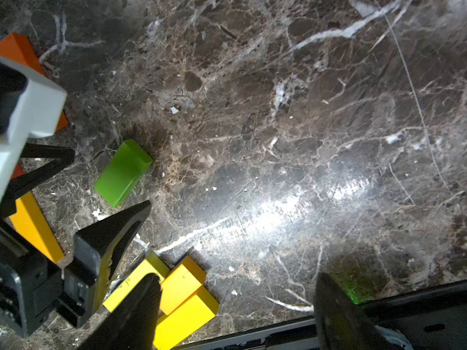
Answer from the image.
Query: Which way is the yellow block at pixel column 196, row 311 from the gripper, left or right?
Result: left
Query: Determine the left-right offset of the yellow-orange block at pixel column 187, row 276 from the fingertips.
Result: left by 4.9 cm
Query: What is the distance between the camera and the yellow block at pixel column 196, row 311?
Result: 23.5 cm
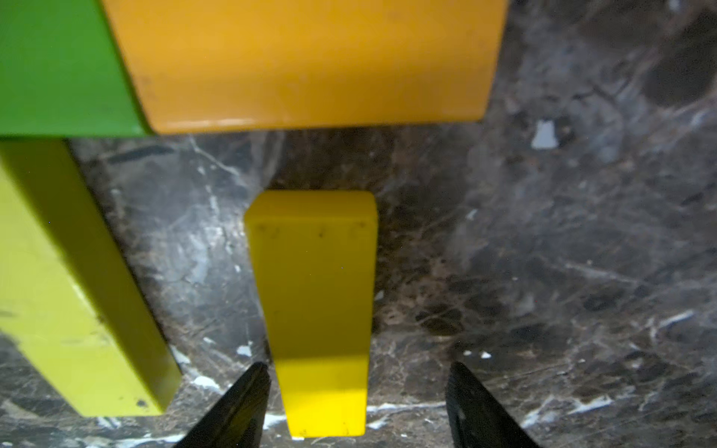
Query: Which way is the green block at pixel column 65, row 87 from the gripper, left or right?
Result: left
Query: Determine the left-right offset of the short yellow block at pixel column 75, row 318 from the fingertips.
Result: left by 7.5 cm
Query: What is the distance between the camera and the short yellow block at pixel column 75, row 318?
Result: 6.7 cm
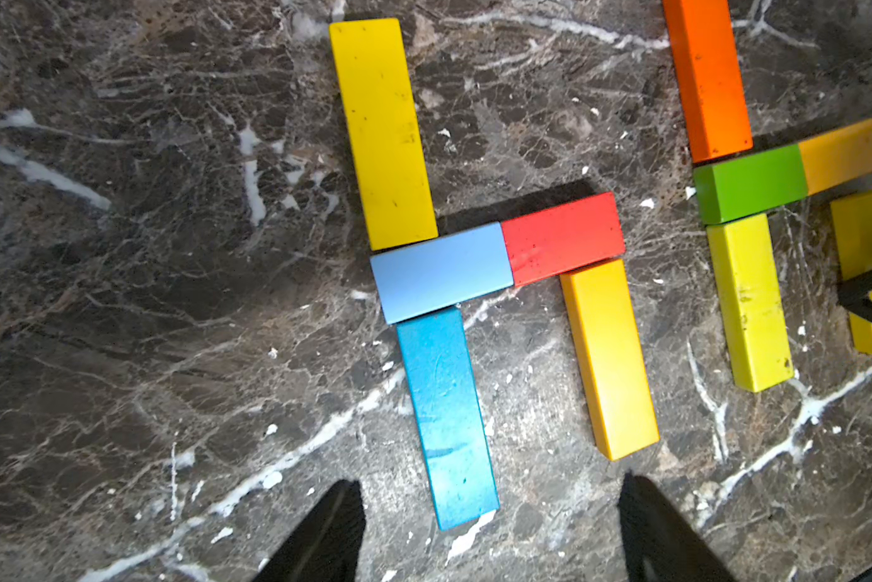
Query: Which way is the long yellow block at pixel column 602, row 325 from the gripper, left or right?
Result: right
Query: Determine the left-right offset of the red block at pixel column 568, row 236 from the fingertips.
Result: right by 4.0 cm
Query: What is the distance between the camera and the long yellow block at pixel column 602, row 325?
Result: 20.8 cm
